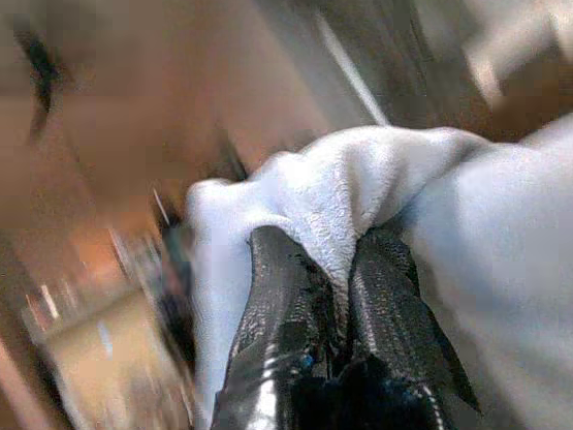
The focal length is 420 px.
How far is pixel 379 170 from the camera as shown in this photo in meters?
0.089

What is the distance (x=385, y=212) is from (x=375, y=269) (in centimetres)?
2.1

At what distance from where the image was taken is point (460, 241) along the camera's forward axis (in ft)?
0.284

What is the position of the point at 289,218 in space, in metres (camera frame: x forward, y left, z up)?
(0.091, -0.001, -0.001)

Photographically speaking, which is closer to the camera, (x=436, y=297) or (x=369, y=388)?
(x=369, y=388)

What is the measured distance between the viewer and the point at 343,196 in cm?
8.4

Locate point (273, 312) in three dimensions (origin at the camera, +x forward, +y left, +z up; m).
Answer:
(0.065, 0.002, -0.015)

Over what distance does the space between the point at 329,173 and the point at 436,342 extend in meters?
0.040

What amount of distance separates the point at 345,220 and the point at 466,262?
0.027 meters

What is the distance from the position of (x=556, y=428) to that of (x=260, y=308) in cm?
5.3

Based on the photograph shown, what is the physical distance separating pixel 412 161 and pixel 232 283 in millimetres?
56

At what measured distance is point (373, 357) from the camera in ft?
0.200

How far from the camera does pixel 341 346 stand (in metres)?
0.070

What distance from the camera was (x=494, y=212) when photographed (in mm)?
82

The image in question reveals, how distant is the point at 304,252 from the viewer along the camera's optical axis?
0.264ft

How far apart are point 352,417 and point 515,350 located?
33mm

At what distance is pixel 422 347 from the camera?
61 millimetres

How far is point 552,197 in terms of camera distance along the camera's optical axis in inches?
2.94

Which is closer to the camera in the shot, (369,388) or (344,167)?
(369,388)

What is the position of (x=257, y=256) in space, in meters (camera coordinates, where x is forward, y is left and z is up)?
(0.082, 0.006, -0.008)

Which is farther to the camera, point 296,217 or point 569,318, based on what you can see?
point 296,217
